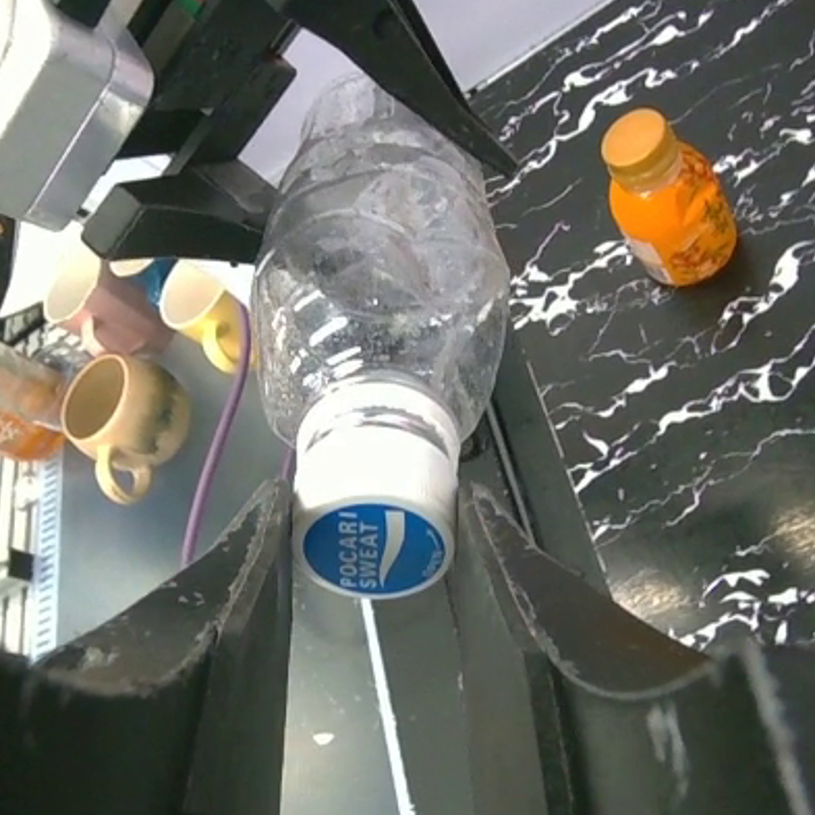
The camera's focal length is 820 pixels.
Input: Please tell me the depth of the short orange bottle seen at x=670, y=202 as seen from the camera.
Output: 47.7 cm
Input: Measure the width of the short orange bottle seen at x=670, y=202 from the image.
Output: 6.4 cm
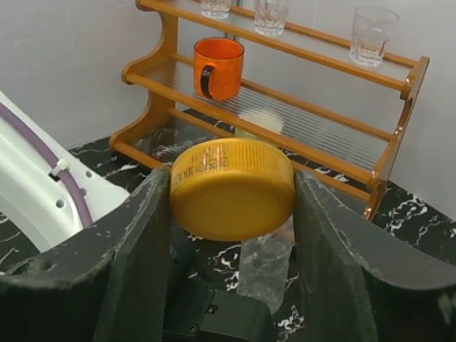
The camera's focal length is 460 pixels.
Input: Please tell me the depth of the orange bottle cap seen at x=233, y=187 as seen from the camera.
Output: 12.4 cm
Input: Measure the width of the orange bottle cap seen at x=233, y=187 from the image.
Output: 3.5 cm
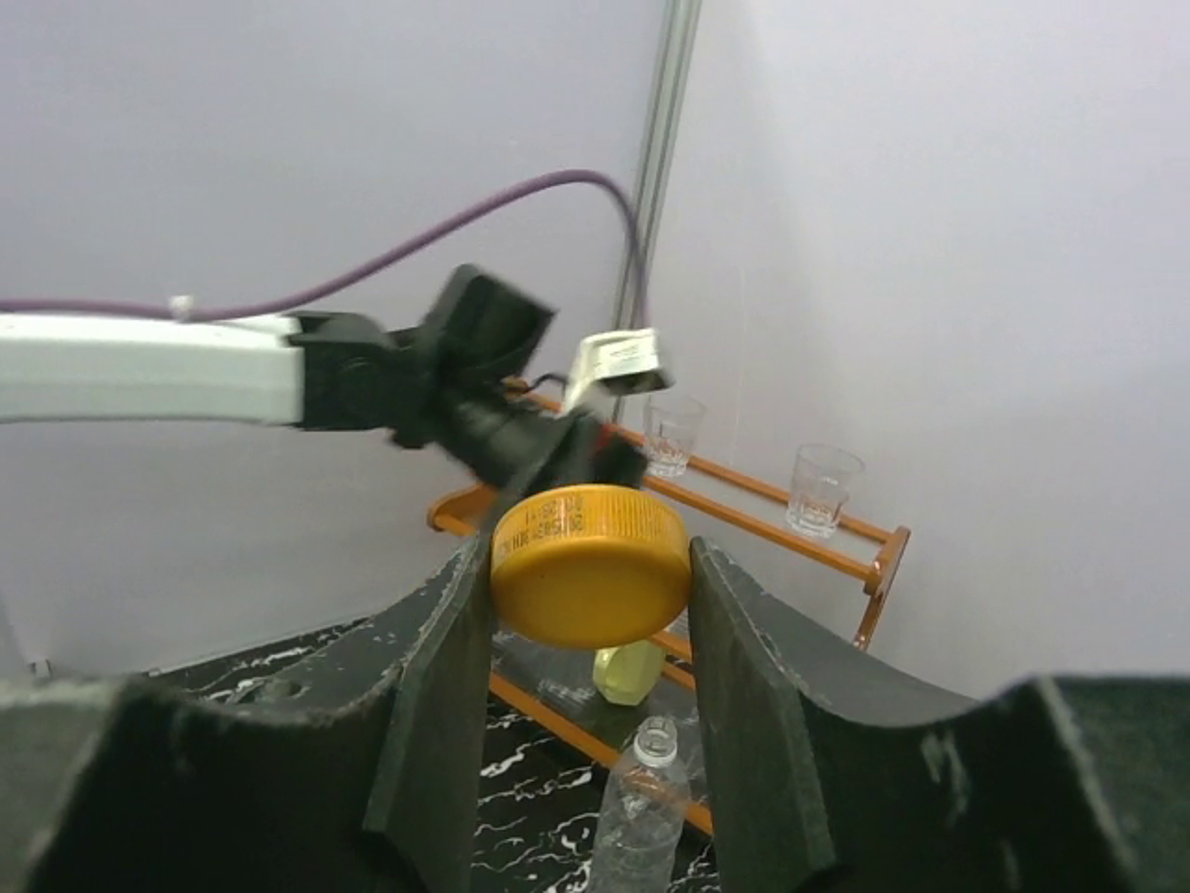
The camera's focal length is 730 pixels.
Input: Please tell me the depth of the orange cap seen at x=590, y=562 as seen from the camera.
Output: 12.5 cm
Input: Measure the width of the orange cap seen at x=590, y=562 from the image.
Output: 3.5 cm
